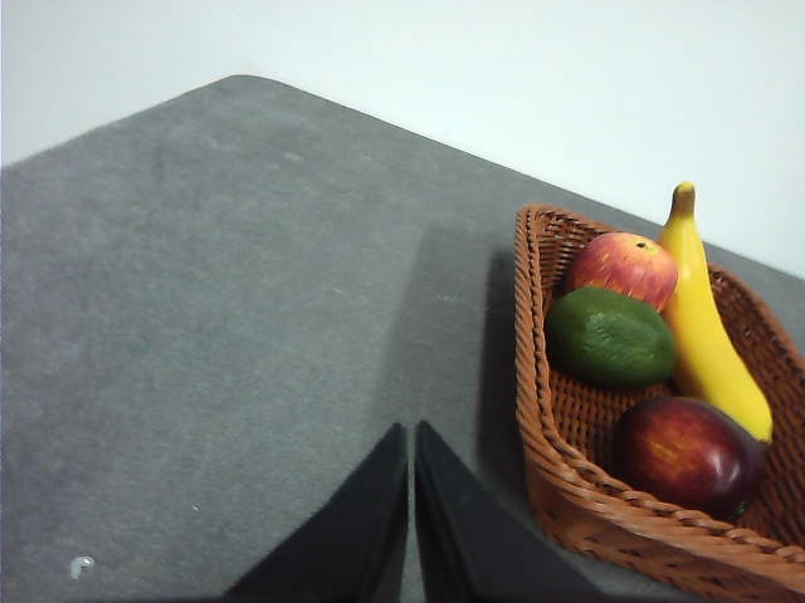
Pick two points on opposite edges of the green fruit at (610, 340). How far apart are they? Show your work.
Physical size ~ 5.5 cm
Edge pixels: (596, 383), (625, 296)
Apparent size = sqrt((625 - 596)**2 + (383 - 296)**2) = 92 px
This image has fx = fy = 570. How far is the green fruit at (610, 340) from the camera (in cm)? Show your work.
Distance = focal length * physical size / apparent size = 570 * 5.5 / 92 = 34.1 cm
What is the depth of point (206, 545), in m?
0.210
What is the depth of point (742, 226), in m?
0.730
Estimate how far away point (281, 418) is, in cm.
26.9
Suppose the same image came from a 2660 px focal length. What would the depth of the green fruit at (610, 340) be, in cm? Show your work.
Distance = focal length * physical size / apparent size = 2660 * 5.5 / 92 = 159.0 cm
